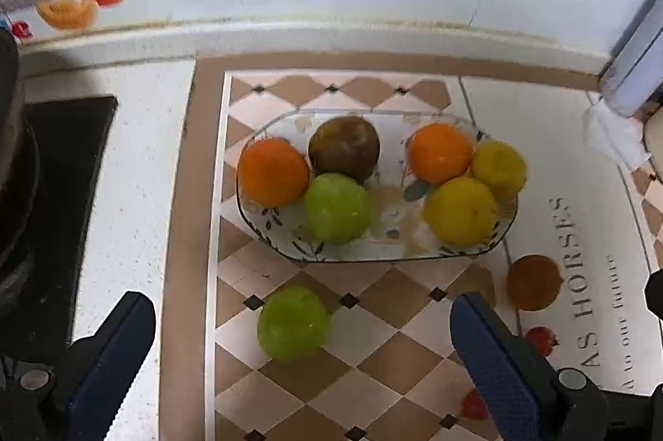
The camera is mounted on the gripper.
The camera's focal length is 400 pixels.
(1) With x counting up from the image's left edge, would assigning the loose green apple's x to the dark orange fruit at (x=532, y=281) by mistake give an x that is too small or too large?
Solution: too small
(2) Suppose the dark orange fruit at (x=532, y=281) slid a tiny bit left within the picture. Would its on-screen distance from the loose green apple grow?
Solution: no
